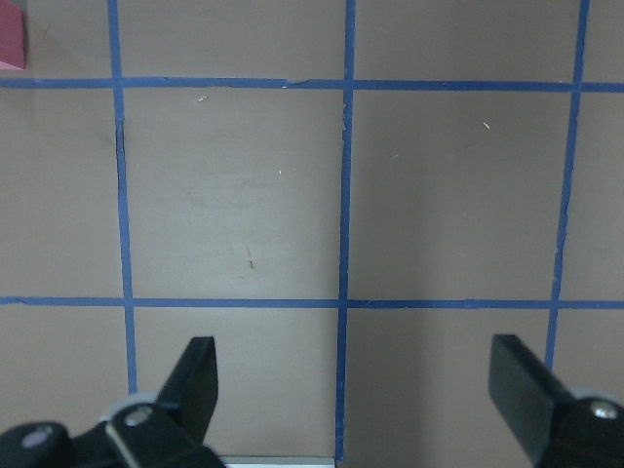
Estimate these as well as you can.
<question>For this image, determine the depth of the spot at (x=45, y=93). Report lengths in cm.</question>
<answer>47.2</answer>
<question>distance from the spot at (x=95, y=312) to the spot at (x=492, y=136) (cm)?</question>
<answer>47.7</answer>
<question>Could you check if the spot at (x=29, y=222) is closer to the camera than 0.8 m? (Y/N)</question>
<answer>Y</answer>
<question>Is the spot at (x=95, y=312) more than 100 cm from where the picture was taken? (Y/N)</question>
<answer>N</answer>
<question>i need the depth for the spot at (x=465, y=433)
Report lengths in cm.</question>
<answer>53.9</answer>
